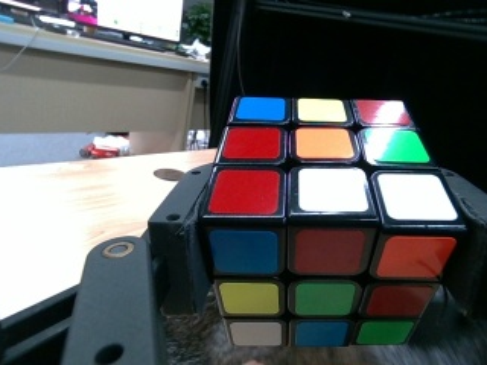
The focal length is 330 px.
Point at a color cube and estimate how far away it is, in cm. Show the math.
Position in the image: (332, 225)
Opposite edges: (200, 222), (463, 222)
Apparent size = 463 - 200 = 263 px
True size: about 6.0 cm
Distance from the camera = focal length * true size / apparent size = 330 * 6.0 / 263 = 7.5 cm
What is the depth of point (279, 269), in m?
0.08
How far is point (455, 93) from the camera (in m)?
1.08
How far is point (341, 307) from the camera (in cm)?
9.2
